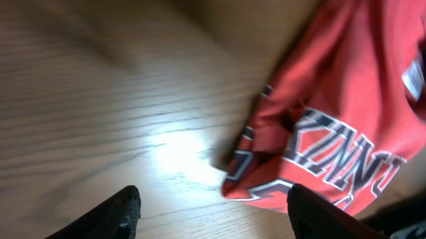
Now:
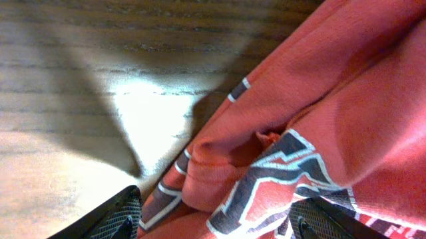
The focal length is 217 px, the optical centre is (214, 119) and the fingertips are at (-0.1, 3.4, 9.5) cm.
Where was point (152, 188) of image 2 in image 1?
[231, 154]
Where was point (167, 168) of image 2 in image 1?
[237, 140]
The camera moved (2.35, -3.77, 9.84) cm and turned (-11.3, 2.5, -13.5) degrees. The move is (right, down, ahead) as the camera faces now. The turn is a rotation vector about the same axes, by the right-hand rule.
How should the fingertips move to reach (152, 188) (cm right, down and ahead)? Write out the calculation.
Match in image 1: (231, 154)
Lens distortion: small
Without the rotation = (231, 154) rotated by (11.3, -2.5, 13.5) degrees = (218, 113)
Parallax in y = 113 - 188 = -75 px
Pixels from centre = 113 - 119 = -6 px
Depth = (focal length * move down - pixels from centre * move ahead) / parallax = (217 * (-3.77) - (-6) * 9.84) / (-75) = (-818.09 - (-59.04)) / (-75) = -759.05 / (-75) = 10.1 cm
Right of the camera = (x - centre x) * depth / focal length = (152 - 214) * 10.1 / 217 = -2.9 cm
Down from the camera = (y - centre y) * depth / focal length = (188 - 119) * 10.1 / 217 = 3.2 cm
From the fingertips = (right, down, depth) - fingertips = (-2.9, 3.2, 10.1) - (-0.1, 3.4, 9.5) = (-2.8, -0.2, 0.6) cm
Is that point where the fingertips would close? maybe
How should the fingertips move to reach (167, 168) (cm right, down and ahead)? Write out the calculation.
Match in image 1: (237, 140)
Lens distortion: small
Without the rotation = (237, 140) rotated by (11.3, -2.5, 13.5) degrees = (227, 101)
Parallax in y = 101 - 168 = -67 px
Pixels from centre = 101 - 119 = -18 px
Depth = (focal length * move down - pixels from centre * move ahead) / parallax = (217 * (-3.77) - (-18) * 9.84) / (-67) = (-818.09 - (-177.12)) / (-67) = -640.97 / (-67) = 9.6 cm
Right of the camera = (x - centre x) * depth / focal length = (167 - 214) * 9.6 / 217 = -2.1 cm
Down from the camera = (y - centre y) * depth / focal length = (168 - 119) * 9.6 / 217 = 2.2 cm
From the fingertips = (right, down, depth) - fingertips = (-2.1, 2.2, 9.6) - (-0.1, 3.4, 9.5) = (-2.0, -1.2, 0.1) cm
Is that point where the fingertips would close? maybe
